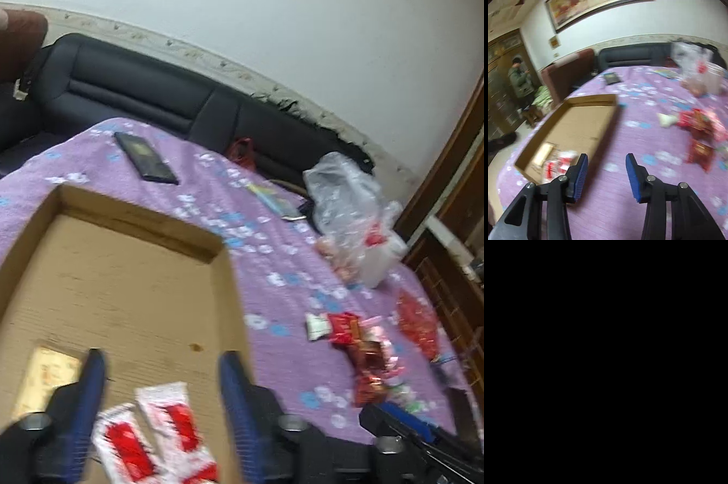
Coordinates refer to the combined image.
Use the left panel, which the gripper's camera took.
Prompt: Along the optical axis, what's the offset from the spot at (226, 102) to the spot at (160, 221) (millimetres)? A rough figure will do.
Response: -1117 millimeters

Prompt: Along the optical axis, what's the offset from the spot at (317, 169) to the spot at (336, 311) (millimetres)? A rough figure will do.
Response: -205 millimeters

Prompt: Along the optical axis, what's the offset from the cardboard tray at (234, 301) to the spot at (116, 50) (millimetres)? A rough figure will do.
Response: 1022 millimeters

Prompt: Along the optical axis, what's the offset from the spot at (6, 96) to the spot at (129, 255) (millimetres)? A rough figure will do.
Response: -753 millimeters

